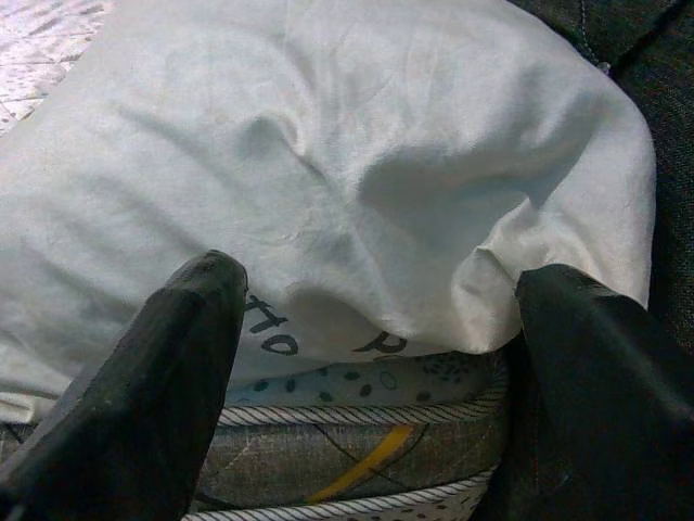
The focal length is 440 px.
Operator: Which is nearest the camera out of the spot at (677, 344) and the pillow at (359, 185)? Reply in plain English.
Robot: Looks like the spot at (677, 344).
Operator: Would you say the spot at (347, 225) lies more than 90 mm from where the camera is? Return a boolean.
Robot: true
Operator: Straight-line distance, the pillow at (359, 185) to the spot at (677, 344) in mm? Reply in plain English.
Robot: Just about 104 mm.
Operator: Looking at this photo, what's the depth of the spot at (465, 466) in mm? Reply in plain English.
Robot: Roughly 272 mm.
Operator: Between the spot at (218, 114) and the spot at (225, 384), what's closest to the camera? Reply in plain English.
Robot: the spot at (225, 384)
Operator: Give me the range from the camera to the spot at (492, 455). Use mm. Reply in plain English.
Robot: Estimated at 275 mm.
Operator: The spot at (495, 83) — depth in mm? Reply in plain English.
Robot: It's roughly 155 mm from the lens.
